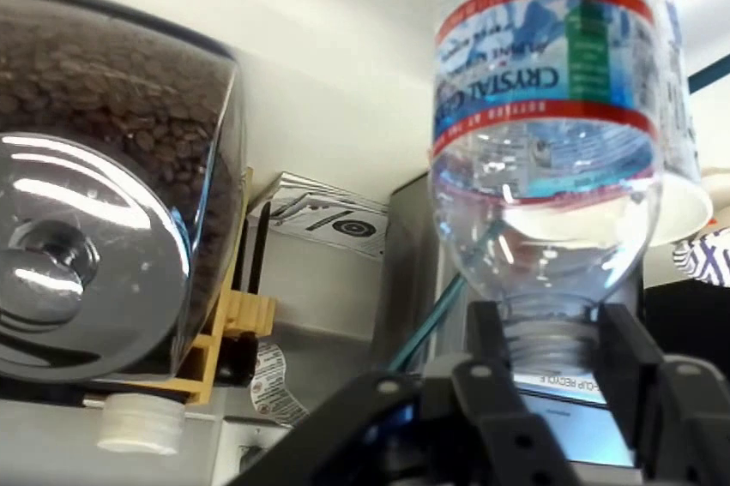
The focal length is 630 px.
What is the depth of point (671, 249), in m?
0.614
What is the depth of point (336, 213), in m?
0.594
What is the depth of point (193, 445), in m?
0.587
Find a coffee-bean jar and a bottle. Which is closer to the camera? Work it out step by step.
Coffee-bean jar: at (62, 213), depth ≈ 29.0 cm
Bottle: at (546, 161), depth ≈ 15.7 cm
Comparison: 15.7 < 29.0
Answer: bottle
